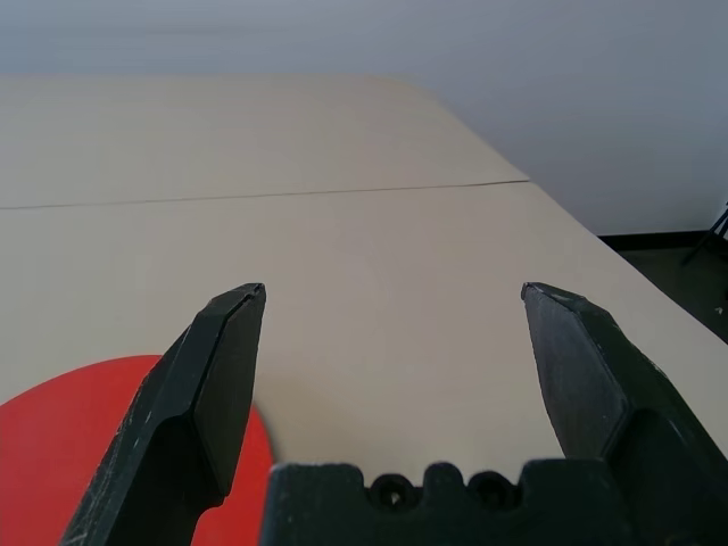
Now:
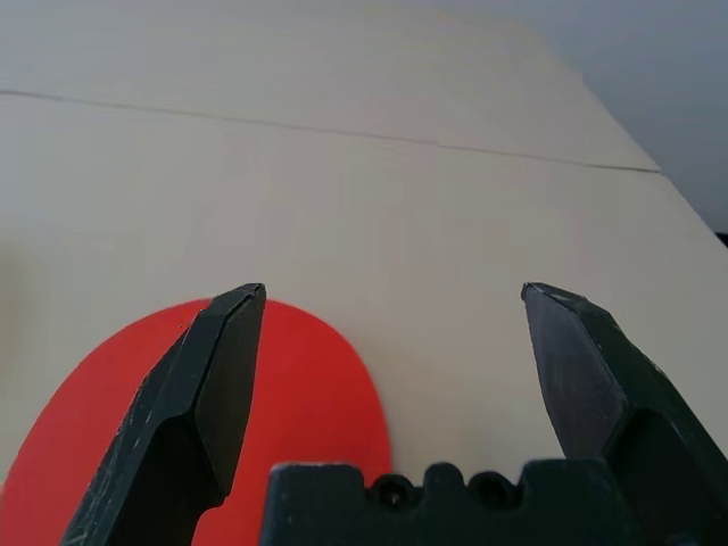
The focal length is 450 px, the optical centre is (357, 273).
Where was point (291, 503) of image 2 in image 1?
on the gripper
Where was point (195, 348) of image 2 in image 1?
on the gripper
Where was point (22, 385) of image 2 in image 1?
out of view
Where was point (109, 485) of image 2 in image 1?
on the gripper
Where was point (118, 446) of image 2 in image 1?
on the gripper
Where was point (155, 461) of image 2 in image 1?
on the gripper
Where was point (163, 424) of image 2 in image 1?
on the gripper
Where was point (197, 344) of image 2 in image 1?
on the gripper
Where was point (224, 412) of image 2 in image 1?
on the gripper
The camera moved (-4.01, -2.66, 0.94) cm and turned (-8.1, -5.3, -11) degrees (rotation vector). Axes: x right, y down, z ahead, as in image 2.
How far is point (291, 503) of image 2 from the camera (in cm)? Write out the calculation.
Match in image 1: it moves with the camera, so can't triangulate
Depth ≈ 6.1 cm
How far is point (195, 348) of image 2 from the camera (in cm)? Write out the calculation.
Match in image 1: it moves with the camera, so can't triangulate
Depth ≈ 8.7 cm
